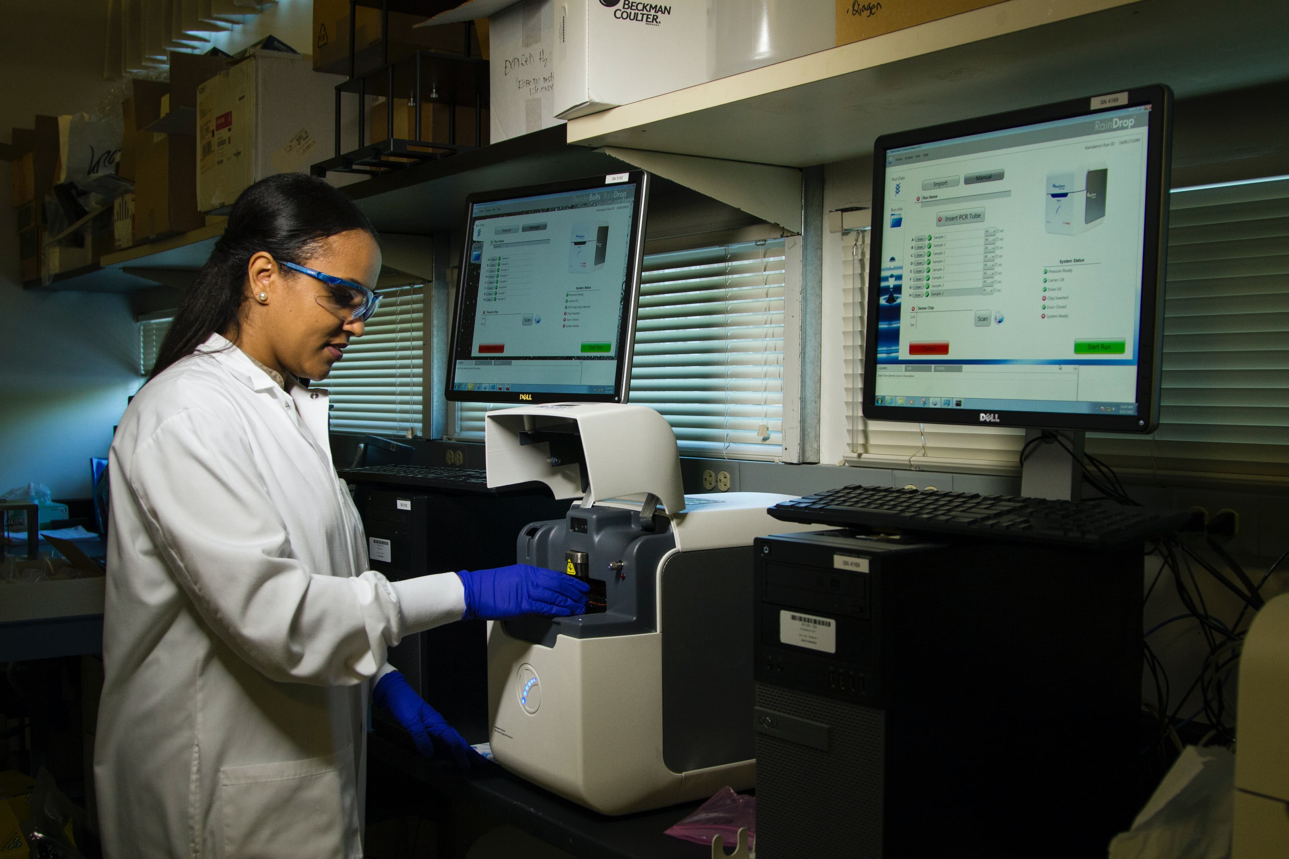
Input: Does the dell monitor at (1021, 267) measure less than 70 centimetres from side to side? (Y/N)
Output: Y
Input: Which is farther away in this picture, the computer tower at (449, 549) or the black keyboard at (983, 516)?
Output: computer tower
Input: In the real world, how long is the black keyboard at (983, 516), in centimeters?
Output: 42
